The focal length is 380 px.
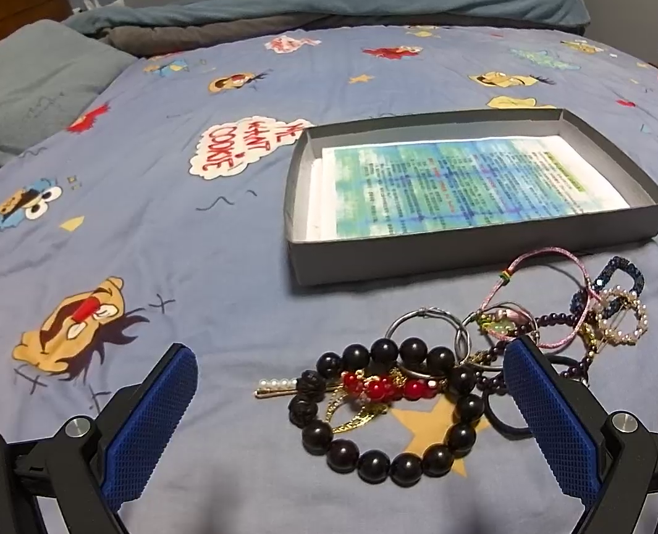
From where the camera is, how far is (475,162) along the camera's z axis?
0.339 metres

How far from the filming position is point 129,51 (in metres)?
0.970

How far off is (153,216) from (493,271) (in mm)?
296

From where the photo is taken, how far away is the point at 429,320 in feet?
0.714

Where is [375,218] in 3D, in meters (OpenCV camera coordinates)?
(0.037, -0.038, 0.295)

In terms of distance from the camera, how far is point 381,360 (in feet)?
0.621

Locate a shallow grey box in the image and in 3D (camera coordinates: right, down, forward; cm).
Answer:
[474,255], at (9.3, -0.6, 23.1)

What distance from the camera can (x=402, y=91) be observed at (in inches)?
20.17

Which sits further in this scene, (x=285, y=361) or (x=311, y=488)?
(x=285, y=361)

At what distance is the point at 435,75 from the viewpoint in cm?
56.3

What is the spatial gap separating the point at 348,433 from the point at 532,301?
0.445ft

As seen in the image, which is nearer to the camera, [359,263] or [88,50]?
[359,263]

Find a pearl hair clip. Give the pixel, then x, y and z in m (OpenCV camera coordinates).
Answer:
(623, 320), at (0.179, 0.037, 0.180)

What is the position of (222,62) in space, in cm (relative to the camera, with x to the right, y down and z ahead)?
(-25.8, -47.6, 77.8)

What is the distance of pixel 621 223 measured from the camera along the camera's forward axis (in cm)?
21.3

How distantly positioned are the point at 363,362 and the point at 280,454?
63 mm

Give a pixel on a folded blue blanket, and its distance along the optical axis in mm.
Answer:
[352,4], 969 mm

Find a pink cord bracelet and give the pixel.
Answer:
[553, 255]

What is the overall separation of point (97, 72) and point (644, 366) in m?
1.165

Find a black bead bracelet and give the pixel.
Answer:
(393,459)

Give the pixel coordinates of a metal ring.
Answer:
[428,325]

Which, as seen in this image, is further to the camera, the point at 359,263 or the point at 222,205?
the point at 222,205

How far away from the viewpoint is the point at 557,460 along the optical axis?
69 millimetres
